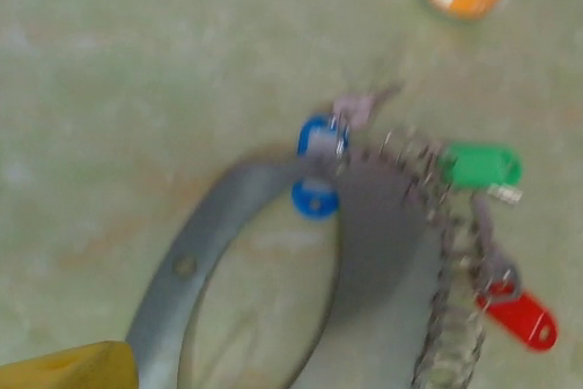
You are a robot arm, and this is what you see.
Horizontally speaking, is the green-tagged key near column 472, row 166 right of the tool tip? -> Yep
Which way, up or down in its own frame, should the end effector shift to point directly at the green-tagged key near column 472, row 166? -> Down
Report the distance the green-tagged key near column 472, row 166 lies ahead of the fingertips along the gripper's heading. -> 13.8 centimeters
